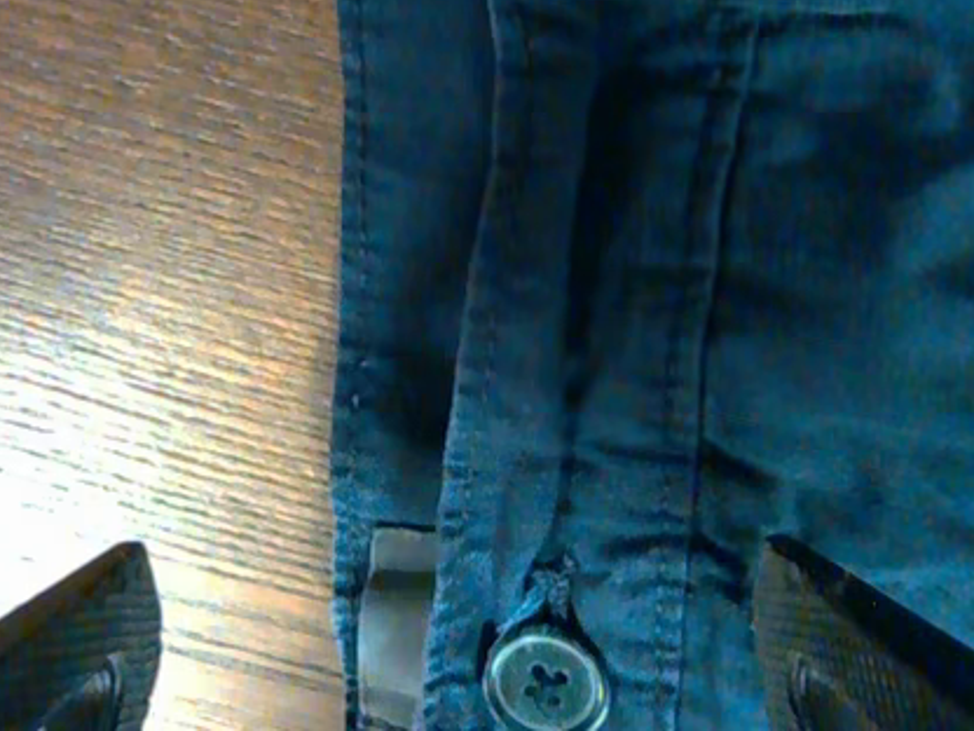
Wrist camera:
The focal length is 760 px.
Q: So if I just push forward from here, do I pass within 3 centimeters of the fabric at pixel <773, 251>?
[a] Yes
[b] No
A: [b]
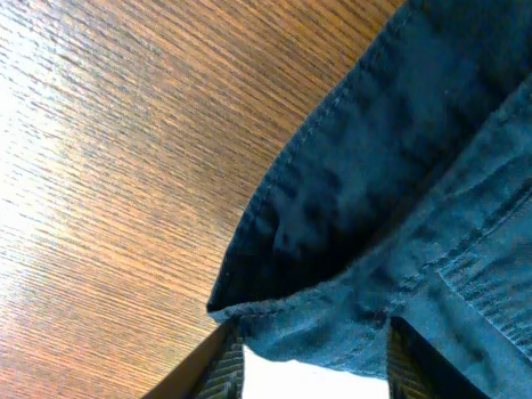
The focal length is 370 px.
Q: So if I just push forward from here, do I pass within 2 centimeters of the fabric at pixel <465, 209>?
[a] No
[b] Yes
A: [a]
